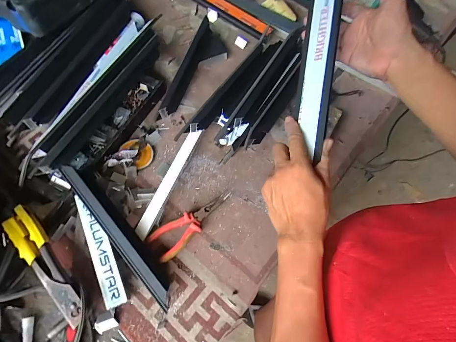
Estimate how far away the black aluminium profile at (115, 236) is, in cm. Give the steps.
Opposite edges: (62, 166), (169, 300)
Physical span across the view ≈ 34.8 cm
Span in the image = sqrt((169 - 62)^2 + (300 - 166)^2) = 171 px
Focal length ≈ 280 px
Distance = focal length * physical span / span in the image = 280 * 34.8 / 171 = 57.0 cm
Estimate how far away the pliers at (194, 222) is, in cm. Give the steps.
Opposite edges: (160, 257), (230, 194)
Physical span across the view ≈ 20.9 cm
Span in the image = sqrt((230 - 160)^2 + (257 - 194)^2) = 94 px
Distance = focal length * physical span / span in the image = 280 * 20.9 / 94 = 62.3 cm
